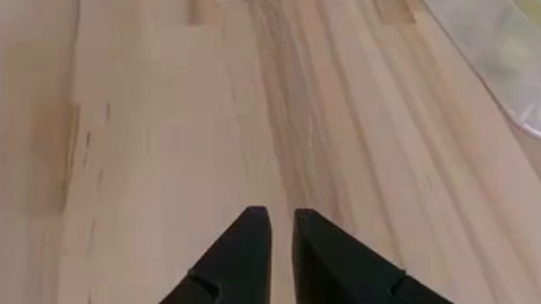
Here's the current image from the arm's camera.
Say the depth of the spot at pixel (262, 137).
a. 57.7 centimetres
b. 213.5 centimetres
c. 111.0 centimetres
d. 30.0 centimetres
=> d
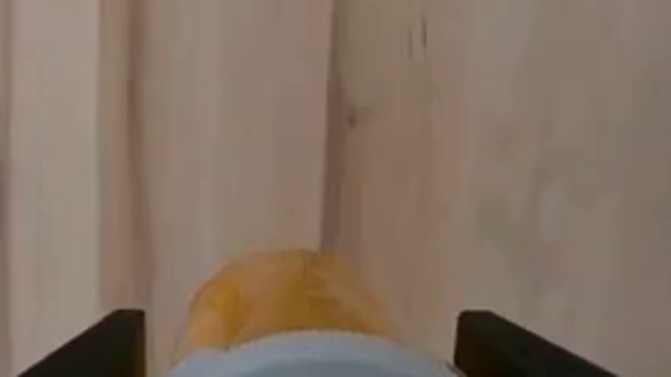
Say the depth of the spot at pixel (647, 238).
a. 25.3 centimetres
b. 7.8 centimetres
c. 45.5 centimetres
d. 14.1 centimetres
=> a
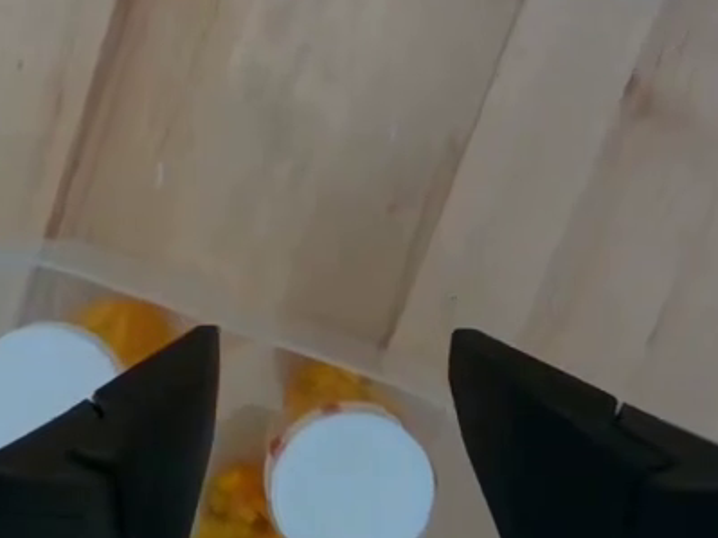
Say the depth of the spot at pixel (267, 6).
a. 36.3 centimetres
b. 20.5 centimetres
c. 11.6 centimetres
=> b
